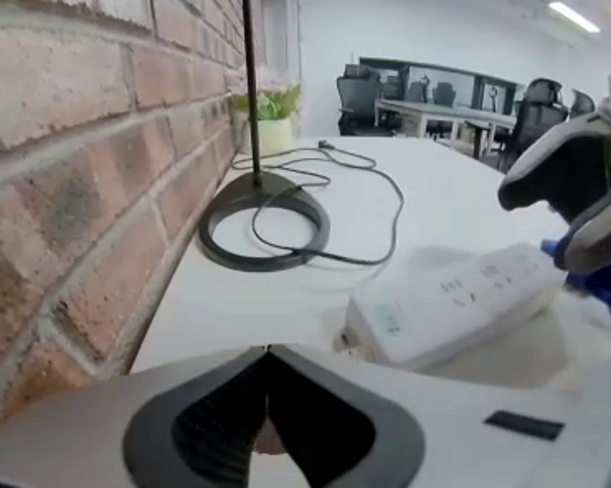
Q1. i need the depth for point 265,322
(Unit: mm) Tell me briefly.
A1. Close to 174 mm.

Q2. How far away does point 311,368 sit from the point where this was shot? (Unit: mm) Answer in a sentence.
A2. It's roughly 87 mm from the lens.

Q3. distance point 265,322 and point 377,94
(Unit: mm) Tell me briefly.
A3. Roughly 3260 mm.

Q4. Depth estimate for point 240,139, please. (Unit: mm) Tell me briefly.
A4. 524 mm from the camera.

